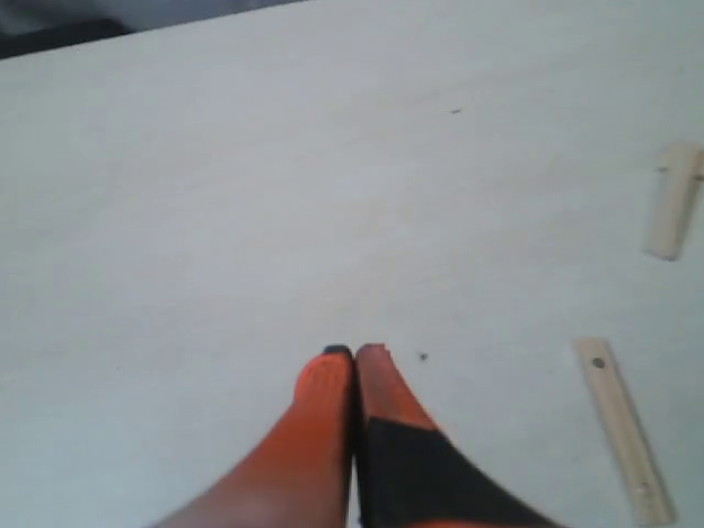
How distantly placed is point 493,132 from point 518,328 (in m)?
0.182

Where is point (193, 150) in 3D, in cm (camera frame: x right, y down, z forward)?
(-13.9, -7.9, 48.0)

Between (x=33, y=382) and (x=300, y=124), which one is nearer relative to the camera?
(x=33, y=382)

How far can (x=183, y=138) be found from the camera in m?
0.489

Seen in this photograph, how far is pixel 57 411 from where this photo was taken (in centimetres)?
36.4

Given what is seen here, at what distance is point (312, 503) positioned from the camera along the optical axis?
63 mm

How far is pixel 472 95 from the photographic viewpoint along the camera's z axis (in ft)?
1.636

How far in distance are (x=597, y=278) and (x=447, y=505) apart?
37.1cm

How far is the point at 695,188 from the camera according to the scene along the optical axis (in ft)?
1.403

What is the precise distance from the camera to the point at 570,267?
0.399m

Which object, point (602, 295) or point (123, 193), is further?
point (123, 193)

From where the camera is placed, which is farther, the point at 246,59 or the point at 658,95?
the point at 246,59

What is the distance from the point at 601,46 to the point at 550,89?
79mm

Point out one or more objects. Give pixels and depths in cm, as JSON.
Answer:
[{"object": "plain stick", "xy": [673, 200], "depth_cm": 41.5}, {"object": "holed stick", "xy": [624, 427], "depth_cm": 33.6}]

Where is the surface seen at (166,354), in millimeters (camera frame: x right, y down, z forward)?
(-128, 81, 381)

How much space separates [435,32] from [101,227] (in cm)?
36.5

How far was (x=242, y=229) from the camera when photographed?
0.433 meters

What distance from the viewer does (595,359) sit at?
360mm
